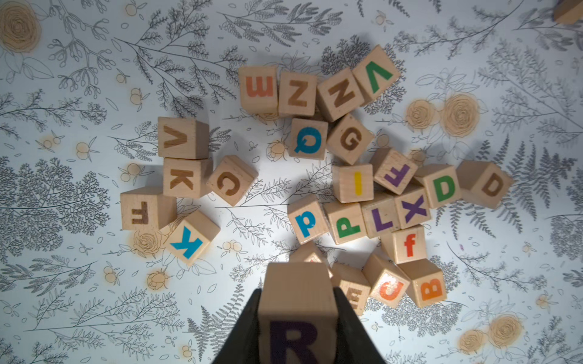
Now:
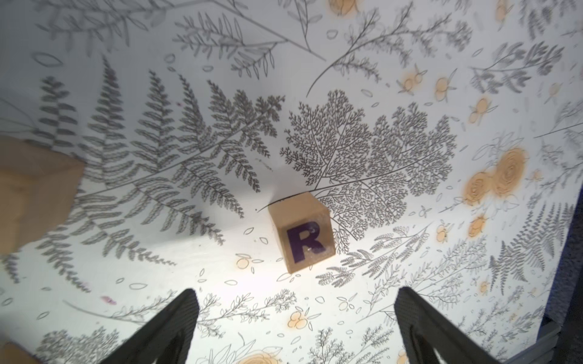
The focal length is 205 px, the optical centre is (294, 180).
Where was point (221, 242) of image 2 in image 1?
[520, 232]
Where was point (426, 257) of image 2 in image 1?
out of view
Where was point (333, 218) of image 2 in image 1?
out of view
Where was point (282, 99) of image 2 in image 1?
[575, 160]
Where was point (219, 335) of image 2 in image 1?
[498, 291]
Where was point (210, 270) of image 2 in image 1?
[509, 247]
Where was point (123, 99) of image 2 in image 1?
[507, 151]
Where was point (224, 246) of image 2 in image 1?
[520, 235]
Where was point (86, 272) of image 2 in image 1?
[460, 229]
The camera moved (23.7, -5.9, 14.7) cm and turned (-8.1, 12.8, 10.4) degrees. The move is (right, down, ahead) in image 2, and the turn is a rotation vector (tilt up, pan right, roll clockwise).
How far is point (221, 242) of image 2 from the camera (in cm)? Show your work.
In image 1: (520, 232)
Lens distortion: small
With the camera's turn undone = (520, 232) rotated by (8.1, -12.8, -10.4) degrees = (438, 166)
Parallax in x = 438 − 221 = 217 px
Pixels from centre = 438 − 294 = 144 px
Depth = (focal length × move right − pixels from centre × move ahead) / parallax = (205 × 23.7 − 144 × 14.7) / 217 = (4858.5 − 2116.8) / 217 = 2741.7 / 217 = 12.6 cm
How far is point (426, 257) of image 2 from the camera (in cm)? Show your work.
In image 1: out of view, so can't triangulate
Estimated depth ≈ 18.8 cm
